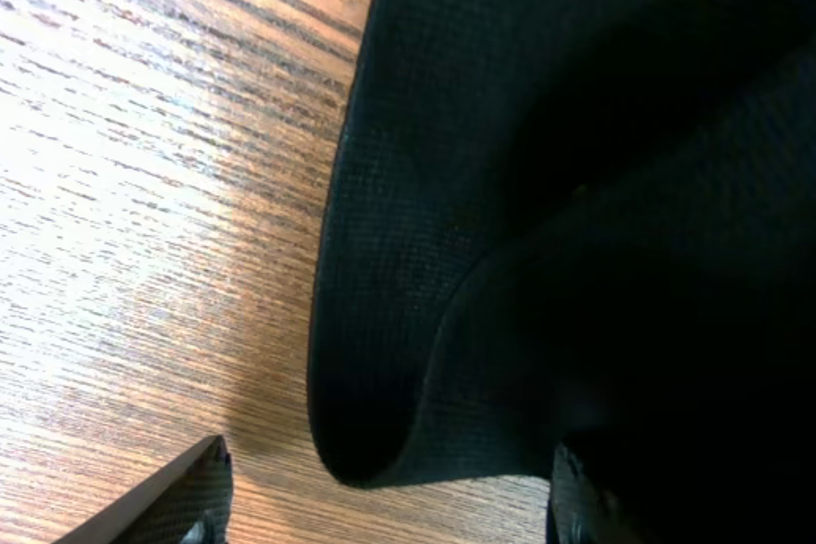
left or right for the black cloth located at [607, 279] right
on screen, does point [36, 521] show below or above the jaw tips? below
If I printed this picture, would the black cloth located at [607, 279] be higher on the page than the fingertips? yes
